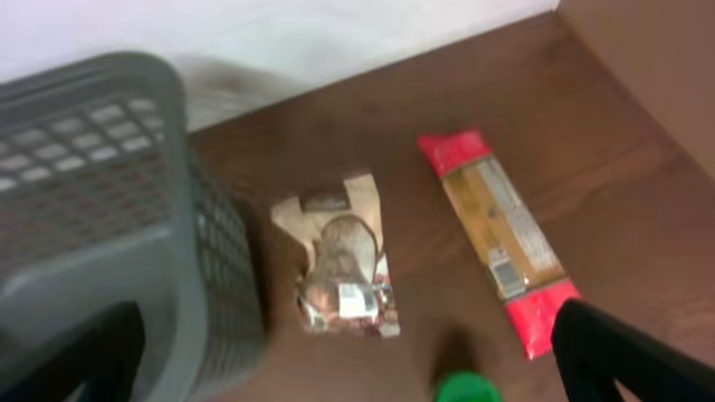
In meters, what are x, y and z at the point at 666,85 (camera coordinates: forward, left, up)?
(0.508, -0.442, 0.162)

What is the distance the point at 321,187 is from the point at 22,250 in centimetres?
39.7

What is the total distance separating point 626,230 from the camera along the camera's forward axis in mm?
475

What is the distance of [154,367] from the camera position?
1.432ft

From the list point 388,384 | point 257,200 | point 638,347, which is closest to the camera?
point 638,347

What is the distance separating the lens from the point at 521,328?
421 millimetres

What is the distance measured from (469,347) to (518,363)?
57 mm

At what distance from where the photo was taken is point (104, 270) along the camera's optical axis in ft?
1.62

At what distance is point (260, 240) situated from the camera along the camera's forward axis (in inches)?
20.69

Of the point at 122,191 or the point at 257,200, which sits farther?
the point at 257,200

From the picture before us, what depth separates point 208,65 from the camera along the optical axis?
1.729 feet

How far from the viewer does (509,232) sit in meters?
0.46

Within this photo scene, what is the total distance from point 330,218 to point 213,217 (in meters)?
0.19

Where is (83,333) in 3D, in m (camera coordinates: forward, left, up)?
(0.073, 0.056, -0.027)

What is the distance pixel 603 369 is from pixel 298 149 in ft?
1.77

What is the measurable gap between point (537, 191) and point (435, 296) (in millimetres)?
212

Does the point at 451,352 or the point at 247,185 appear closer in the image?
the point at 451,352

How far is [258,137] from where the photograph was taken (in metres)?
0.60

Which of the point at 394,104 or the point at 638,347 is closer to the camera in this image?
the point at 638,347

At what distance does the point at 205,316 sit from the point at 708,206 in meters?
0.62

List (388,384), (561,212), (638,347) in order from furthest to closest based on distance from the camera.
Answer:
(561,212) > (388,384) > (638,347)

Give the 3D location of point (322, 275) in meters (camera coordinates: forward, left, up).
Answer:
(0.450, 0.040, -0.094)

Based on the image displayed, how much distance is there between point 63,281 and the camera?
1.611 ft
